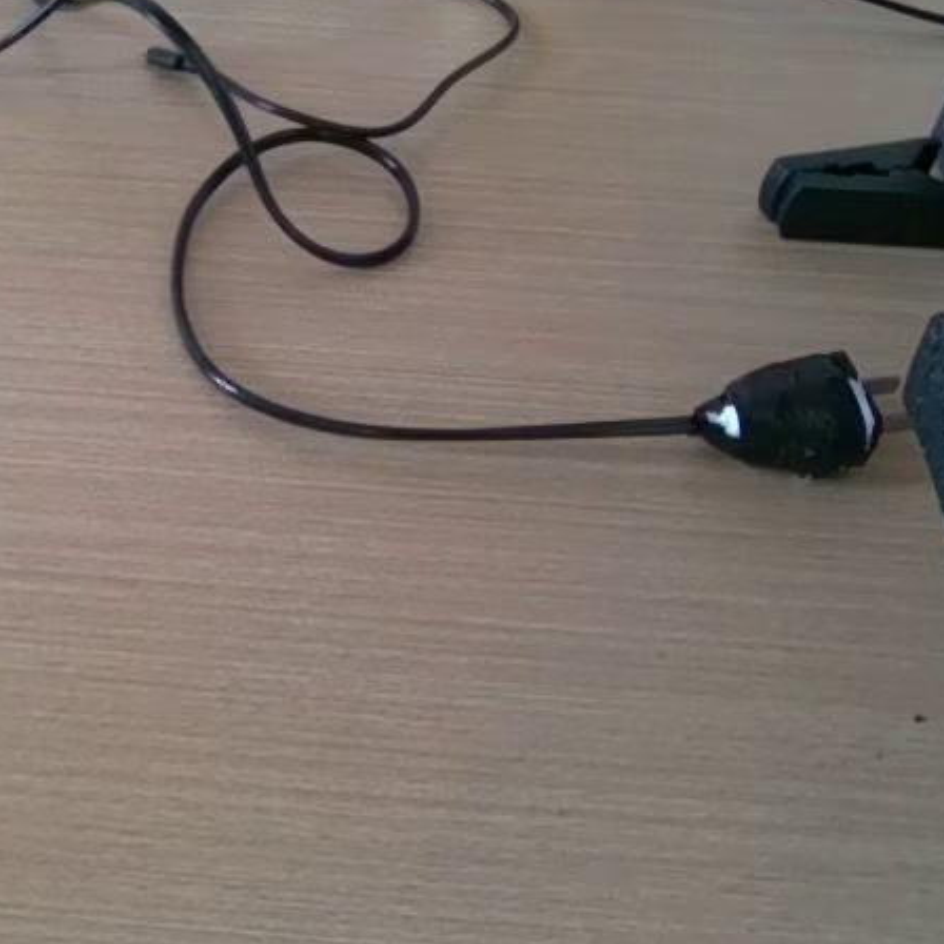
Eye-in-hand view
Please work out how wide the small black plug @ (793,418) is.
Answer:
About 2.9cm.
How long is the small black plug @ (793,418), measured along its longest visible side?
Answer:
About 4.4cm.
